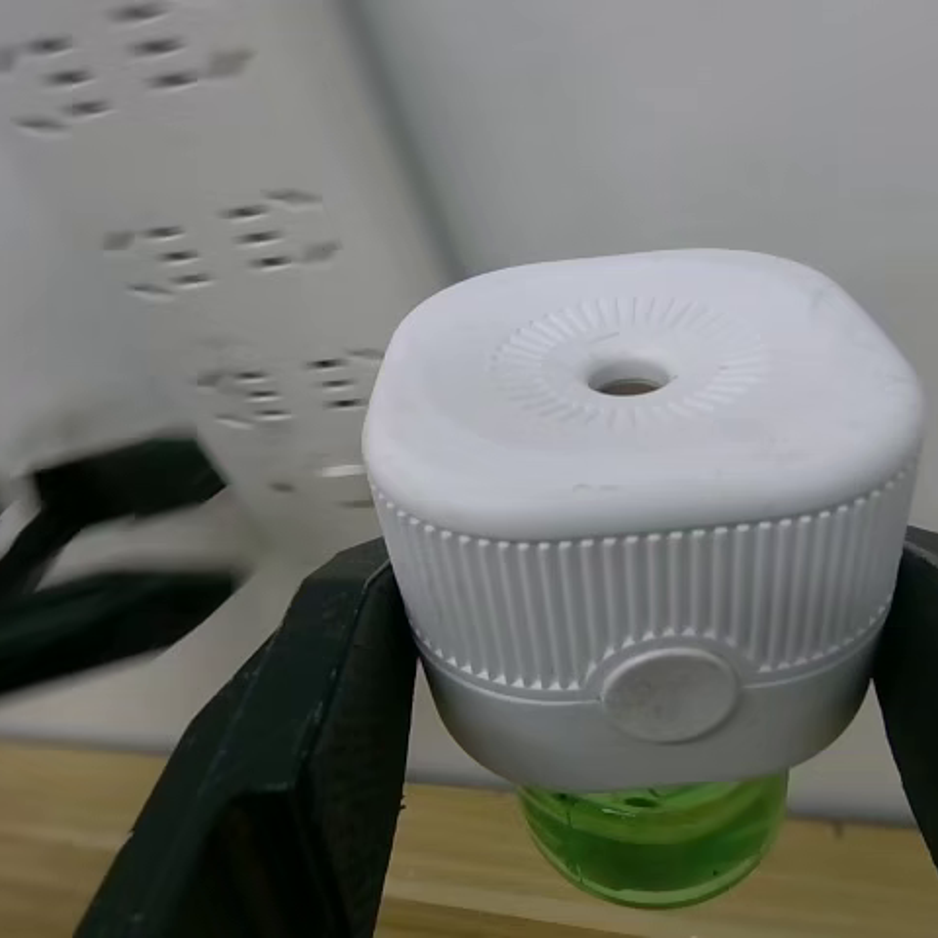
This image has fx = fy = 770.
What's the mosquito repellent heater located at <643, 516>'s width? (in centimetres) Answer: 5.2 cm
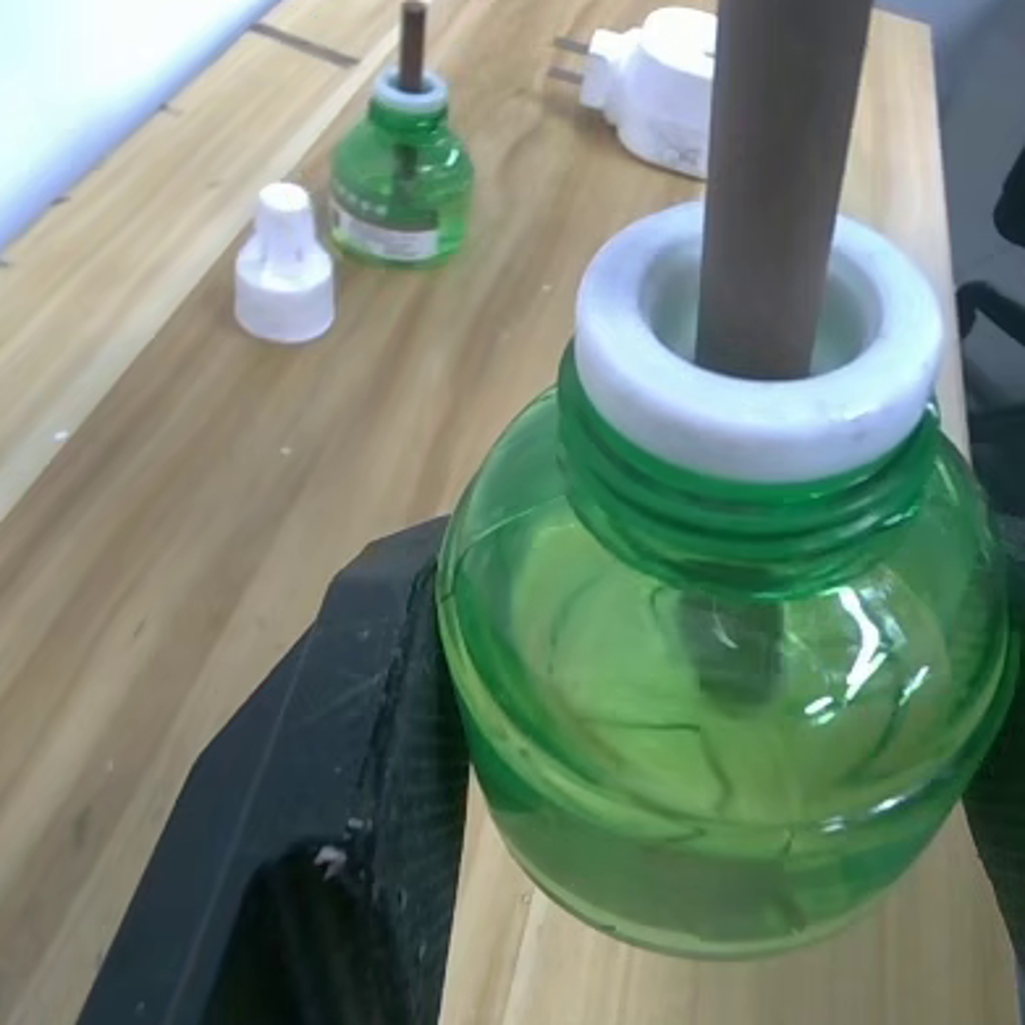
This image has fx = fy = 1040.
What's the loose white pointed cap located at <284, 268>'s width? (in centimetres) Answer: 2.3 cm
